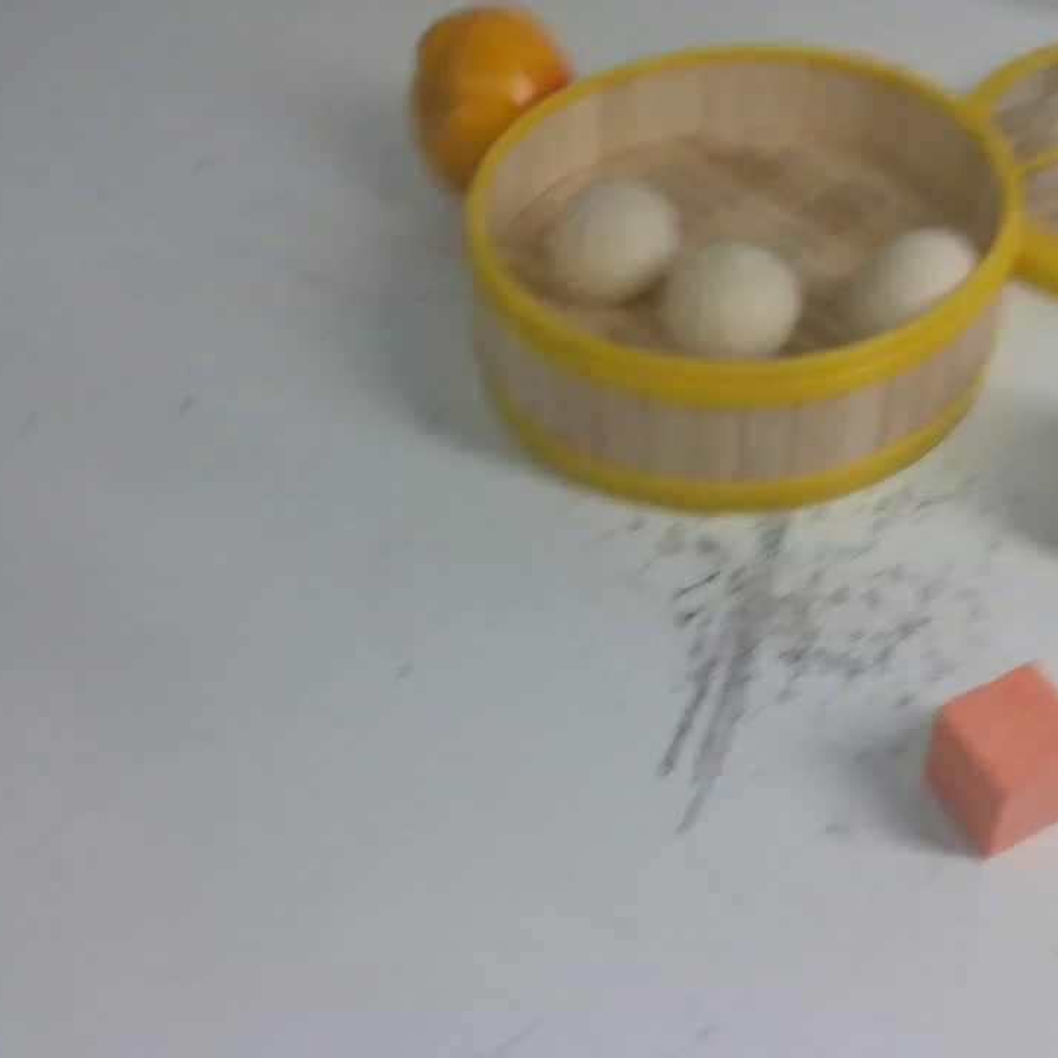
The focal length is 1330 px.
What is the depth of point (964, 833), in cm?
41.1
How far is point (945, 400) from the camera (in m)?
0.51
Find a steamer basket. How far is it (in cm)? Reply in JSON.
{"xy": [811, 152], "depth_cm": 62.4}
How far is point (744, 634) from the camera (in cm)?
46.9
